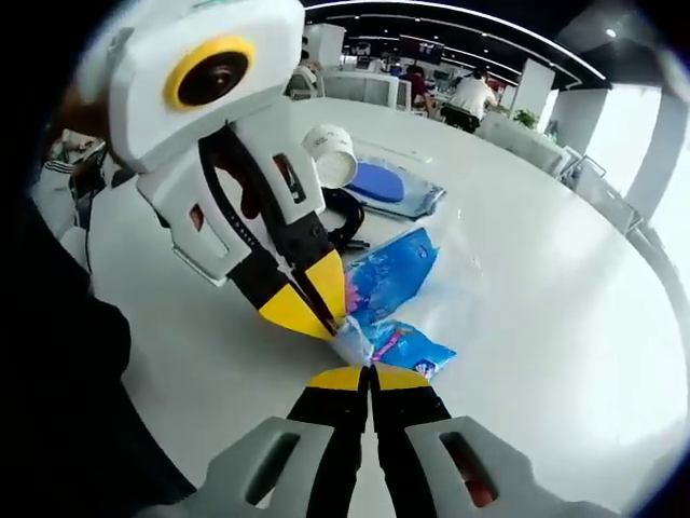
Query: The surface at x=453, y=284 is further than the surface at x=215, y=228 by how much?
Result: Compared with the surface at x=215, y=228, the surface at x=453, y=284 is farther from the lens by 135 millimetres.
